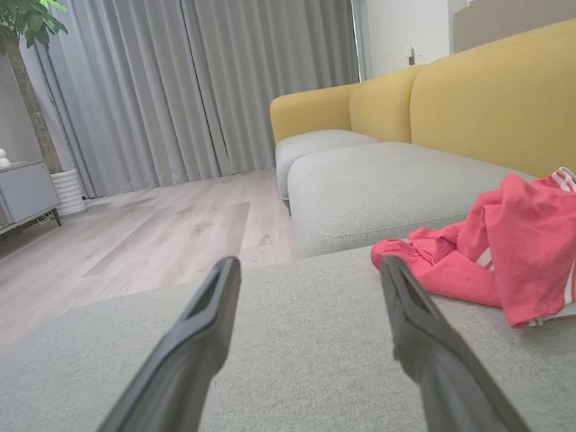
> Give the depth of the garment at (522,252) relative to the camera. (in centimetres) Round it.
26 centimetres
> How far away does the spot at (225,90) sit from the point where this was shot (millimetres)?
3617 millimetres
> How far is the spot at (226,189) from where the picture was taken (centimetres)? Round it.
303 centimetres
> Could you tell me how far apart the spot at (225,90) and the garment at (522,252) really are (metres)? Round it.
3.67 metres
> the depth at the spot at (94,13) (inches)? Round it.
134 inches
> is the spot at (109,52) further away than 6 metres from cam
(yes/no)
no
